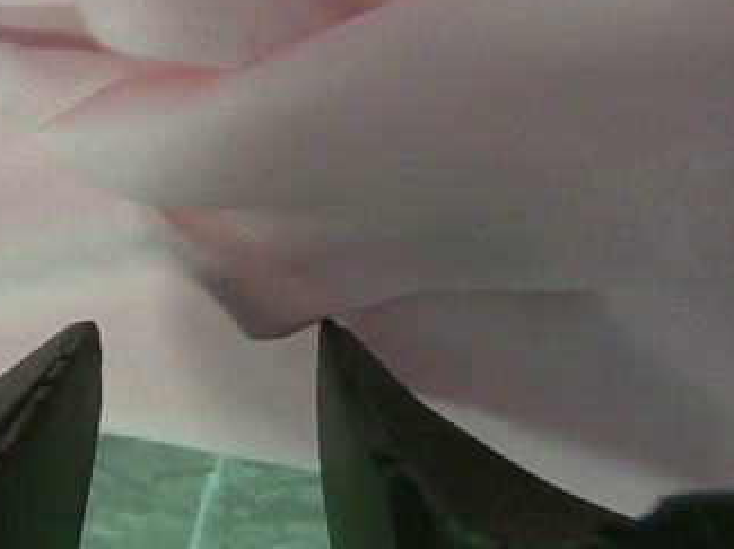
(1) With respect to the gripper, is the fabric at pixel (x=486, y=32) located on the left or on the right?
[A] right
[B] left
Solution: A
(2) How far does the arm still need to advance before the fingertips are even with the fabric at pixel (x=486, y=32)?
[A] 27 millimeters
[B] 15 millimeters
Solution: B
